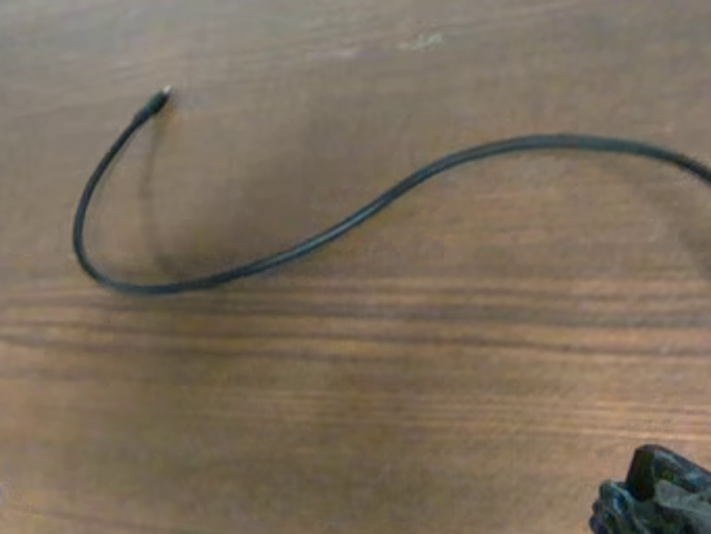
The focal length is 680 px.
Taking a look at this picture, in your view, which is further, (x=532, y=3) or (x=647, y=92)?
(x=532, y=3)

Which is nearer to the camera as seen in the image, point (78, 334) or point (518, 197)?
point (518, 197)

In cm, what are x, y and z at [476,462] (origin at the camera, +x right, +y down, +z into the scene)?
(3.9, 6.3, 22.8)

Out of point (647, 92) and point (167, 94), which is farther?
point (167, 94)

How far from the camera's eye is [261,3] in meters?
0.403

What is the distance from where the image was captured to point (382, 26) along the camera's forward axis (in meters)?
0.358

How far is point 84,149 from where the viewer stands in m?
0.380

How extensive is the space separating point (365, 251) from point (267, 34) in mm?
173

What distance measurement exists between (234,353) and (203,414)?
0.088 feet

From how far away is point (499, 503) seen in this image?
21.9cm

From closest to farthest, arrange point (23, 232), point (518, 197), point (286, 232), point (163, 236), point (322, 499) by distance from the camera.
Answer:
1. point (322, 499)
2. point (518, 197)
3. point (286, 232)
4. point (163, 236)
5. point (23, 232)

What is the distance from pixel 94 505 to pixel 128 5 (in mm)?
343

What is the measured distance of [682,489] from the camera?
8.6cm

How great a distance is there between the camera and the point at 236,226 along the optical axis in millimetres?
313

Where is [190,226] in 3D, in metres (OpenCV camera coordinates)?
(-0.080, -0.020, 0.321)

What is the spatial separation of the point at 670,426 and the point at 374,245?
0.125 meters

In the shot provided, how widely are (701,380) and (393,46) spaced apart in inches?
8.41

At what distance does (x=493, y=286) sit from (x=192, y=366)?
0.409ft

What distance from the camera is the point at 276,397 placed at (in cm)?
26.1

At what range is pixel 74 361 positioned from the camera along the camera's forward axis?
29.8cm

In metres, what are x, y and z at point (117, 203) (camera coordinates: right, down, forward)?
(-0.125, -0.034, 0.347)

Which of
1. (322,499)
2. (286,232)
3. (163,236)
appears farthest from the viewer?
(163,236)

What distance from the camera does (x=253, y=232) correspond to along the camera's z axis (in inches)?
12.12
